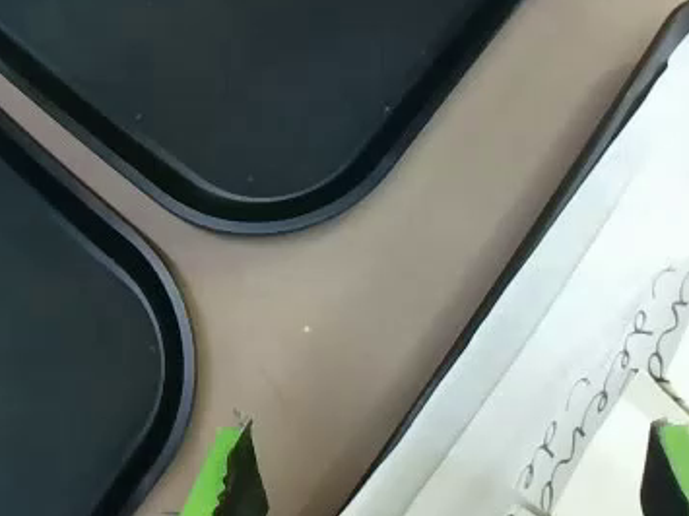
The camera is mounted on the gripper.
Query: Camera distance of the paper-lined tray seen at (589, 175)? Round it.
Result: 24cm.
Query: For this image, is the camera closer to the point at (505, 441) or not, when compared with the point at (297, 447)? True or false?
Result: True.
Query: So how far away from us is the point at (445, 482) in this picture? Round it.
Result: 21cm.
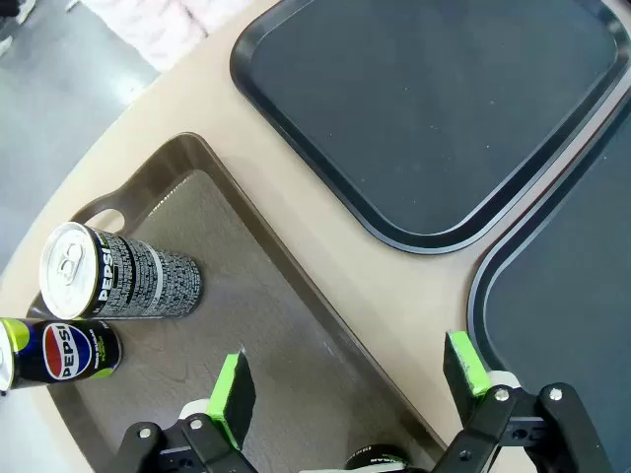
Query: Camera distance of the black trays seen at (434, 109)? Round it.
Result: 24cm.
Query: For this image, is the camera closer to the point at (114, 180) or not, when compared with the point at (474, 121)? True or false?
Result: False.
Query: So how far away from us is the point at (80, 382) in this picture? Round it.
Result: 28cm.
